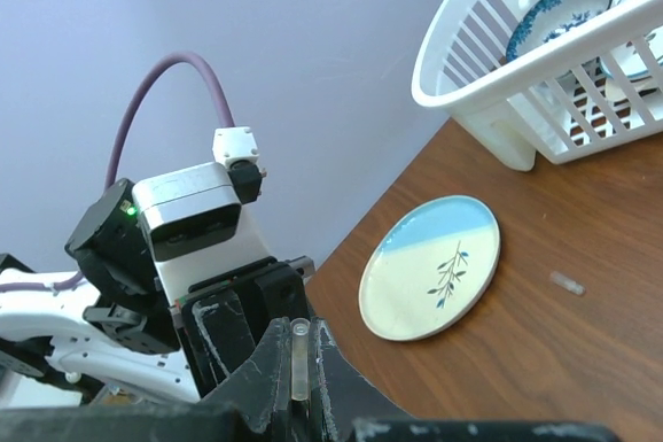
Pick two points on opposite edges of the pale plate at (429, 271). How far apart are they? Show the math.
Real size ≈ 20.5 cm
Opposite edges: (370, 329), (489, 209)
Size in the image = √((489 − 370)² + (329 − 209)²) = 169 px
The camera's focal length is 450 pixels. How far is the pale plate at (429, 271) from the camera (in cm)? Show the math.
Distance from the camera = focal length × real size ÷ size in the image = 450 × 20.5 ÷ 169 = 54.6 cm
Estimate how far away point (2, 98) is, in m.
0.577
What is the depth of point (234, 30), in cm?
61.2
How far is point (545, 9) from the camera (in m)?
0.533
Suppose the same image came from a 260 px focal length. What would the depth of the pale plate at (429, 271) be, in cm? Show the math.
Distance from the camera = focal length × real size ÷ size in the image = 260 × 20.5 ÷ 169 = 31.5 cm
